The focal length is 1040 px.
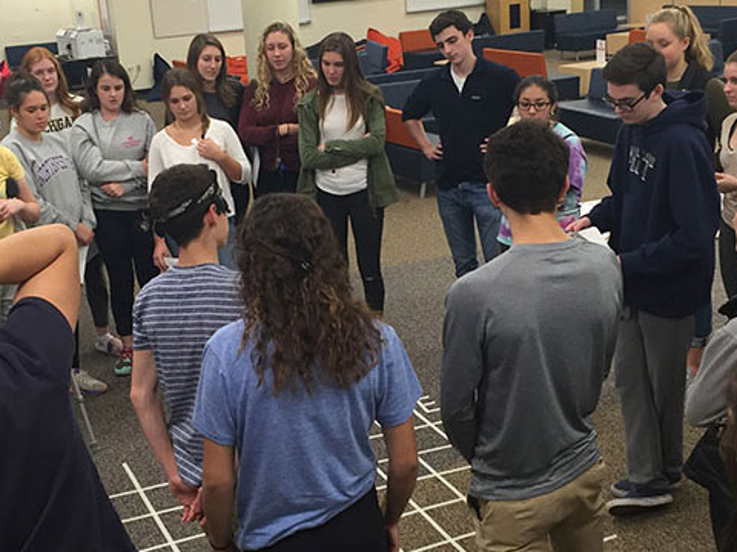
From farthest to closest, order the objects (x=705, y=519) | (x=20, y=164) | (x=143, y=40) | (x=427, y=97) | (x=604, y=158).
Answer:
1. (x=143, y=40)
2. (x=604, y=158)
3. (x=427, y=97)
4. (x=20, y=164)
5. (x=705, y=519)

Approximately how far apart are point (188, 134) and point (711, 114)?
8.03 ft

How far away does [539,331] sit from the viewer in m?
2.33

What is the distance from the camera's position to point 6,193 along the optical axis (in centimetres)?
424

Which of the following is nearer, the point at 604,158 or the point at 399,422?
the point at 399,422

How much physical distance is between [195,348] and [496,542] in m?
0.85

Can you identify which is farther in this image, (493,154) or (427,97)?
(427,97)

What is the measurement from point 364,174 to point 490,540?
296cm

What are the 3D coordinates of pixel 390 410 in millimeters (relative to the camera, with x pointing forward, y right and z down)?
(2200, 47, 285)

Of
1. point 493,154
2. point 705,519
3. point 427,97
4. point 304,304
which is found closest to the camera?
point 304,304

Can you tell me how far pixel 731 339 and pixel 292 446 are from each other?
106 cm

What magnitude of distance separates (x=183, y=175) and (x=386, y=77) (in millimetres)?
7803

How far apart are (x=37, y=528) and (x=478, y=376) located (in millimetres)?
1068

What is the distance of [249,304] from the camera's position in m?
2.08

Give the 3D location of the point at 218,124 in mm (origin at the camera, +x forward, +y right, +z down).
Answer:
(4786, -692, -699)

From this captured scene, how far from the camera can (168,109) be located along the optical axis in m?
4.84

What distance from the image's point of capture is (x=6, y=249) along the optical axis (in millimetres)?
1829

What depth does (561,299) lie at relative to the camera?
2.33 m

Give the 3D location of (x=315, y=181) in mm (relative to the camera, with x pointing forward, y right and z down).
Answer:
(5220, -267, -476)

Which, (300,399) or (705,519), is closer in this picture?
(300,399)

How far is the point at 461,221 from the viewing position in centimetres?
518

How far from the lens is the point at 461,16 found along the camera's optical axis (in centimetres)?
514

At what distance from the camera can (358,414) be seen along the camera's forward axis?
2.16m
